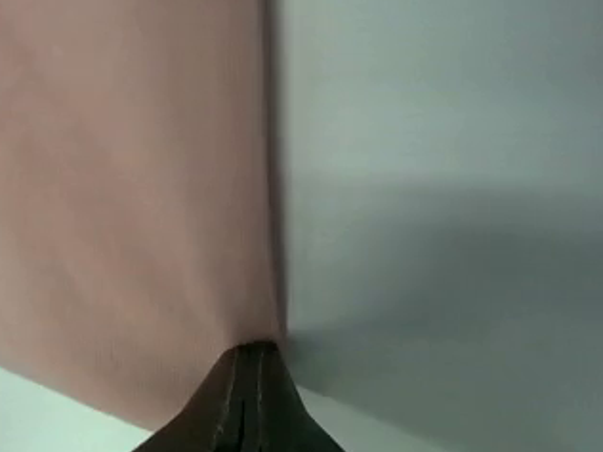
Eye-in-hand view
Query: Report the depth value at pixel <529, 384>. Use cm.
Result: 11.8 cm
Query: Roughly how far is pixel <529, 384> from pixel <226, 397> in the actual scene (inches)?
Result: 1.9 in
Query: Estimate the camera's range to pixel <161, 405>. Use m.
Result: 0.170 m
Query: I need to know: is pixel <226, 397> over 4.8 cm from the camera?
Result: Yes
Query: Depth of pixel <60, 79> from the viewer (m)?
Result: 0.136 m
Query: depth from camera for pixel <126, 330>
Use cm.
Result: 16.3 cm
